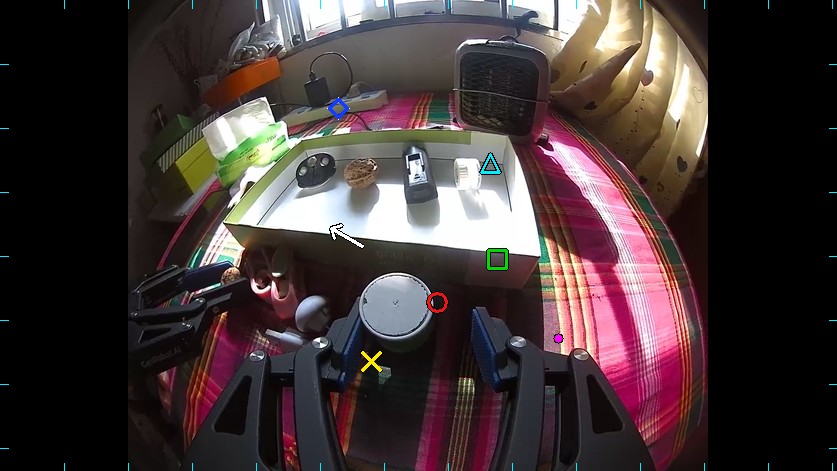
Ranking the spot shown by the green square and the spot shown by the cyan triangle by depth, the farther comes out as the spot shown by the cyan triangle.
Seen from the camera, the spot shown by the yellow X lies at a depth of 109mm.
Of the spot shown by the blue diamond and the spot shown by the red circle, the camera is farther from the spot shown by the blue diamond.
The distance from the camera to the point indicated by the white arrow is 173mm.
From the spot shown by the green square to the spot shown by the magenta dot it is 65mm.
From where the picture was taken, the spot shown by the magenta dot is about 104mm away.
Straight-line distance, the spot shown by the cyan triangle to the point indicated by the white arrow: 166mm.
